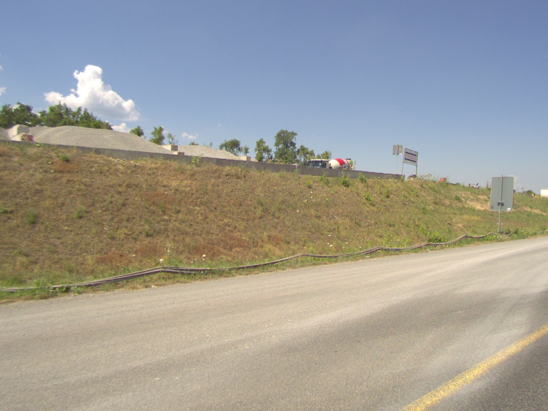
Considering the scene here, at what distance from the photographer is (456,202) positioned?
28.0 metres

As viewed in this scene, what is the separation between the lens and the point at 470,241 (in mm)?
17571

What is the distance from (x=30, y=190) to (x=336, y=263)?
30.0 feet

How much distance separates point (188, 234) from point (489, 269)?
8.71 metres

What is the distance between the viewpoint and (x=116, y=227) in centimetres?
1168

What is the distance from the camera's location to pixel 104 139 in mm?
26791

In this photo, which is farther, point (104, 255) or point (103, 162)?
point (103, 162)

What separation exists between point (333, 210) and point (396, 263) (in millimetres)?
8266

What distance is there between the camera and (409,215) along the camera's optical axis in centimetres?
2187

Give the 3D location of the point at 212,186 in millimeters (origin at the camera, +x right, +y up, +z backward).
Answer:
(-2470, 749, -15801)

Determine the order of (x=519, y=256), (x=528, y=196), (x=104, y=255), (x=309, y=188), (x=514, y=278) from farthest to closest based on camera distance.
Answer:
(x=528, y=196) > (x=309, y=188) > (x=519, y=256) > (x=104, y=255) > (x=514, y=278)

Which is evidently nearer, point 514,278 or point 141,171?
point 514,278

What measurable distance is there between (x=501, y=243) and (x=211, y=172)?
1295cm

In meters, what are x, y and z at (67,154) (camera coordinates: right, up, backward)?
(-7.18, 1.69, -13.72)

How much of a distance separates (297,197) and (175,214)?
22.1 ft

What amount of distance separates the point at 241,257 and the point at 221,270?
9.39 feet

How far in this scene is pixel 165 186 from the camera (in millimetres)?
14621

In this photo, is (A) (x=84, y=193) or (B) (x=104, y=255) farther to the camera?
(A) (x=84, y=193)

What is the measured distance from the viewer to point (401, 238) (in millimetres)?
18351

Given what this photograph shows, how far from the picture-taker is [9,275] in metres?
8.43

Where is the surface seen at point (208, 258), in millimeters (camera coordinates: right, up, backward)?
(-1897, -1499, -11338)

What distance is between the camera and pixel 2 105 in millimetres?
75669

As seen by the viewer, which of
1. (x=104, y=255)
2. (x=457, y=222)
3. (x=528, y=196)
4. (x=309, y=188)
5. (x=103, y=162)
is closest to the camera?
(x=104, y=255)
